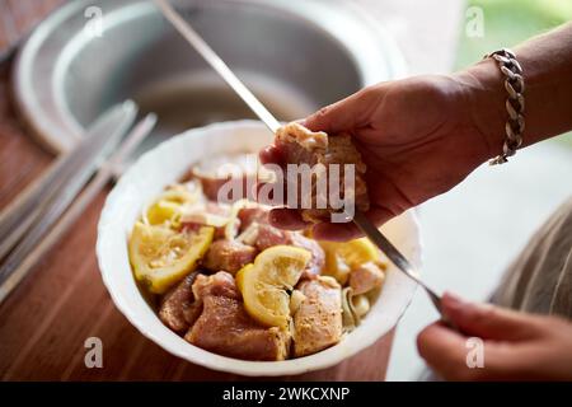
1. Measure the straight-line distance from the lemon slice at pixel (165, 253) to the piece of meat on skewer at pixel (326, 155).
The actual distance between the lemon slice at pixel (165, 253) and the piece of meat on skewer at pixel (326, 155) is close to 13.8 cm.
2. Find out if the raw chicken chunk at pixel (237, 332) is farther than 100 cm from the camera
Answer yes or no.
No.
3. distance camera the lemon slice at pixel (165, 253)
The lemon slice at pixel (165, 253) has a depth from the camera of 61.9 cm.
4. Report the depth value at the silver chain bracelet at pixel (511, 103).
The silver chain bracelet at pixel (511, 103) appears at a camera distance of 58.9 cm.
5. How far is the silver chain bracelet at pixel (511, 103) located from the raw chicken chunk at pixel (237, 332)?
From the silver chain bracelet at pixel (511, 103) to the raw chicken chunk at pixel (237, 332) it is 24.5 cm.
6. does the point at (252, 331) exceed 25 cm in distance from the camera
Answer yes or no.
Yes.
7. Depth to the piece of meat on skewer at pixel (326, 155), please.
The camera is separated from the piece of meat on skewer at pixel (326, 155) by 58.5 cm.
